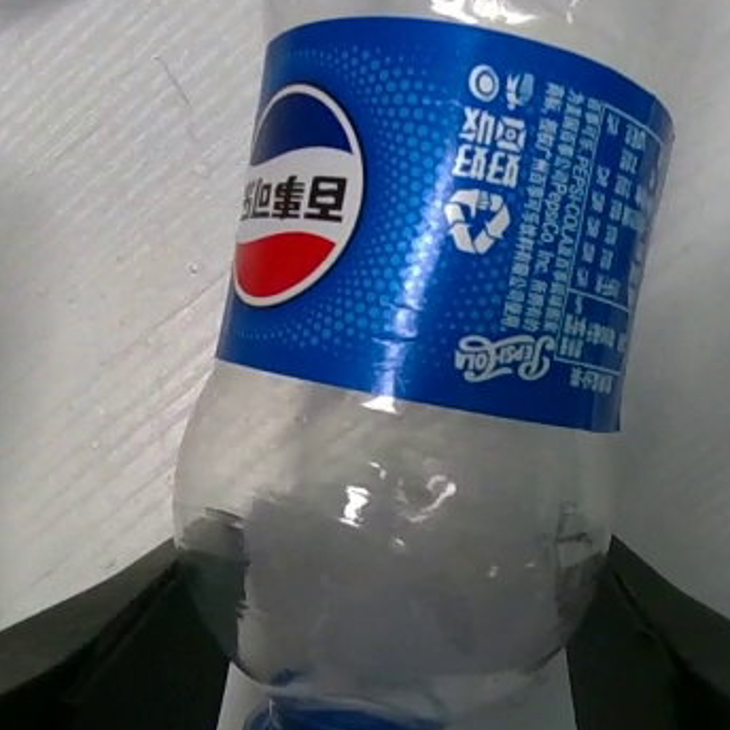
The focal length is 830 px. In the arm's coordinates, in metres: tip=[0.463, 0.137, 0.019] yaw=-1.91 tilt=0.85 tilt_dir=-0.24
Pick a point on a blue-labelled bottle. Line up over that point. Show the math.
Blue-labelled bottle: pixel (393, 482)
Where the gripper would land: (404, 535)
Error right in the image ≈ 0.006 m
Error up in the image ≈ 0.014 m
Image right, in the arm's axes = (cos(yaw), sin(yaw)) = (cos(-1.91), sin(-1.91)) = (-0.333, -0.943)
Image up, in the arm's axes = (-sin(yaw), cos(yaw)) = (0.943, -0.333)
Move = error right × image right + error up × image up = 0.006 × (-0.333, -0.943) + 0.014 × (0.943, -0.333) = (0.011, -0.010) m
Target = tip + move = (0.463, 0.137) + (0.011, -0.010) = (0.474, 0.127) m
Length of the move = √(0.011² + (-0.010)²) = 0.015 m
Lined up already (within 0.02 m)? 0.015 < 0.02, so yes
